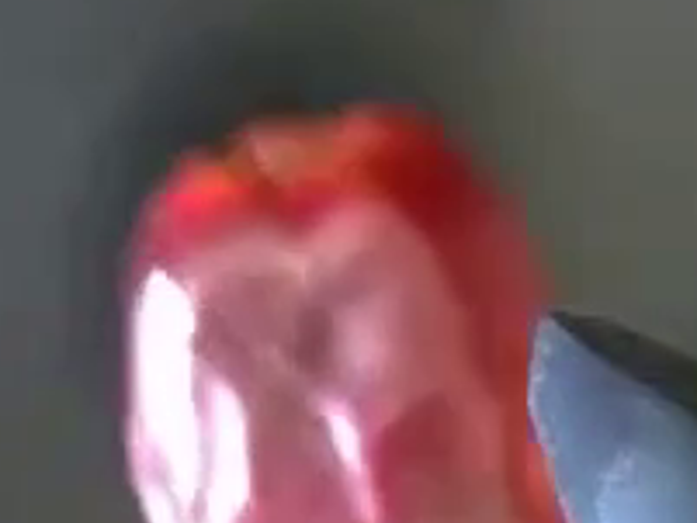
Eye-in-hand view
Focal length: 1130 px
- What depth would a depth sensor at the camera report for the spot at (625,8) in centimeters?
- 18.6 cm.
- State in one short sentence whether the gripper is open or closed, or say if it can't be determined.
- It can't be determined for certain, because only one possible finger is visible at the edge.
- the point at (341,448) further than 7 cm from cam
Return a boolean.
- true
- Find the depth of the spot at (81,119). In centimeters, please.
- 17.7 cm from the camera.
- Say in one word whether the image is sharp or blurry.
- Blurry
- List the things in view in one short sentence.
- A shiny red and pink object and a bluish-grey pointed tip are in view against a plain grey background.
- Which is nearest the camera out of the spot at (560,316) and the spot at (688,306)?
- The spot at (560,316), I think.
